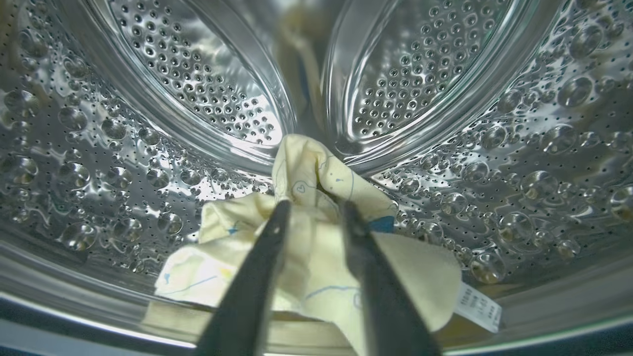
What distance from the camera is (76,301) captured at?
135 millimetres

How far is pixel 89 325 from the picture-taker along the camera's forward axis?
0.133m

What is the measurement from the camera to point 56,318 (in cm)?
12.5

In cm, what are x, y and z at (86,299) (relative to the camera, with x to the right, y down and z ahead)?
(-13.6, 7.7, 13.9)

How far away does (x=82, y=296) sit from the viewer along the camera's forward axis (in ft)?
0.455

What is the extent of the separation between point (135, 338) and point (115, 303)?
25mm

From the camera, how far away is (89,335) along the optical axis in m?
0.130

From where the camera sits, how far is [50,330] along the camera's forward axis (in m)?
0.121

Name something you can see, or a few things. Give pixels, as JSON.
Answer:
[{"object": "cream-yellow garment", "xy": [307, 167]}]

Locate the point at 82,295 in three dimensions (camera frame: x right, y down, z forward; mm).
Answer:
(-139, 75, 139)

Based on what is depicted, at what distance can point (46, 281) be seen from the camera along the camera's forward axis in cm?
13.1

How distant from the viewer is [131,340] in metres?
0.138
